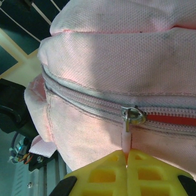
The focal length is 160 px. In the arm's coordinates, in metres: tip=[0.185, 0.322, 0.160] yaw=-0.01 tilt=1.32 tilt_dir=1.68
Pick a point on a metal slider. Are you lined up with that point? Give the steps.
Metal slider: pixel (133, 115)
Going straight down, the gripper lands at: (126, 159)
Offset right in the picture ≈ 0.017 m
Offset up in the picture ≈ 0.004 m
Picture right, in the arm's axes = (cos(yaw), sin(yaw)) = (cos(-0.01), sin(-0.01)) = (1.000, -0.010)
Picture up, in the arm's axes = (-sin(yaw), cos(yaw)) = (0.010, 1.000)
Move = offset right × picture right + offset up × picture up = 0.017 × (1.000, -0.010) + 0.004 × (0.010, 1.000) = (0.017, 0.004) m
Target = tip + move = (0.185, 0.322) + (0.017, 0.004) = (0.202, 0.326) m
Distance to move = √(0.017² + 0.004²) = 0.017 m
Lined up (within 0.02 m)? 0.017 < 0.02, so yes
